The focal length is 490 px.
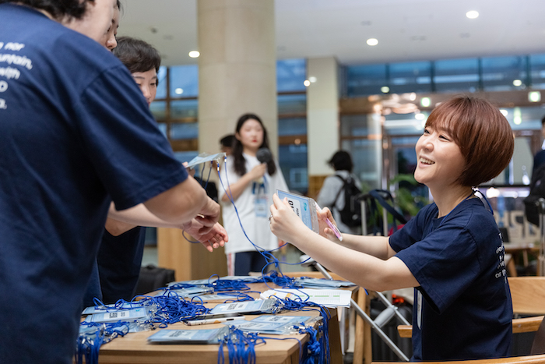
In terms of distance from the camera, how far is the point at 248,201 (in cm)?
357

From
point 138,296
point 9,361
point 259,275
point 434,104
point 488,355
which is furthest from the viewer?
point 434,104

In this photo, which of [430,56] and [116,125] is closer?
[116,125]

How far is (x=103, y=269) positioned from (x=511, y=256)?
501cm

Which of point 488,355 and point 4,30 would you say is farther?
point 488,355

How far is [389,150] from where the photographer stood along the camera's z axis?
12195mm

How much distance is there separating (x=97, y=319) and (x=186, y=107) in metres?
12.1

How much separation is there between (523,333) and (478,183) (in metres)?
1.01

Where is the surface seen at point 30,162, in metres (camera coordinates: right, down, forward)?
(-0.40, -0.03, 0.82)

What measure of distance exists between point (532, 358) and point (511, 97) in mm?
11184

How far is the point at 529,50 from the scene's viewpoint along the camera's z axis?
444 inches

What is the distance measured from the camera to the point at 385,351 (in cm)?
258

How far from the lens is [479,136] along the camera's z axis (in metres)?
1.39

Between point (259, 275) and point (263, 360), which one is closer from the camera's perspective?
point (263, 360)

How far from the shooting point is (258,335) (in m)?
1.08

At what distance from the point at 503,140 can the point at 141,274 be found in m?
2.90

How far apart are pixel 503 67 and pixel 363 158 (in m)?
3.93

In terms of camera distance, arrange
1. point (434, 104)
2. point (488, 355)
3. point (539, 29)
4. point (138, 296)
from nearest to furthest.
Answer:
point (488, 355) → point (138, 296) → point (539, 29) → point (434, 104)

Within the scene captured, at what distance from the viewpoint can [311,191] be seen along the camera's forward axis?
11.9m

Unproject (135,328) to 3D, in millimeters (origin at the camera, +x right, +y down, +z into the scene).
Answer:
(-329, 353, 1188)

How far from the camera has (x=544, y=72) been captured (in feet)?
37.9

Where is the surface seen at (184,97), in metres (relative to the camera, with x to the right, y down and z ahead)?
(-2.30, -2.23, 12.97)

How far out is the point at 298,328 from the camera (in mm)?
1125
